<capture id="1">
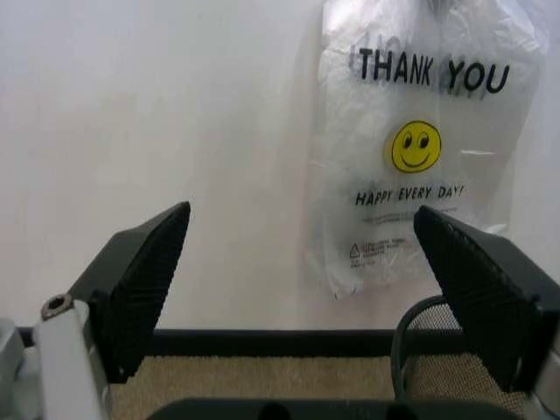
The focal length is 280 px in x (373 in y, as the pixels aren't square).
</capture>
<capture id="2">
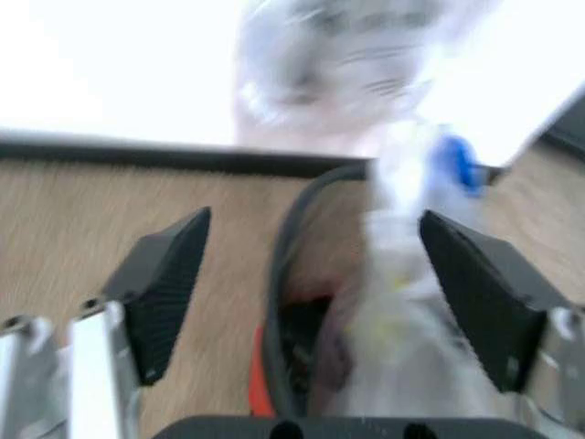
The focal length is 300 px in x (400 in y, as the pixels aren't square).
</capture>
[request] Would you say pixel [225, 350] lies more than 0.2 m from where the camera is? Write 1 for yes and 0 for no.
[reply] 1
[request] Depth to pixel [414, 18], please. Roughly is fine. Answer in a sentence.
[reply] I'd say 0.38 m.
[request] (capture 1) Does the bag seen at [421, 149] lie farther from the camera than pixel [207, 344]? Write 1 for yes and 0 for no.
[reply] 0
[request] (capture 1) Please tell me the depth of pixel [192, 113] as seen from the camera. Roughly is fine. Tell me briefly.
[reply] 0.45 m.
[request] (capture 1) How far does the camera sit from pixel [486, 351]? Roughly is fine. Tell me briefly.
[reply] Estimated at 0.08 m.
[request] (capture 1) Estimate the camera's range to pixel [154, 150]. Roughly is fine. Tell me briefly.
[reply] Somewhere near 0.46 m.
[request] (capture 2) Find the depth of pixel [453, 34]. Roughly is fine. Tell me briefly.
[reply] Depth: 0.43 m.
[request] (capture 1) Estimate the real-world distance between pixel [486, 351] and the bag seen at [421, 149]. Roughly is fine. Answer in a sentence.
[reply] The distance is about 0.40 m.
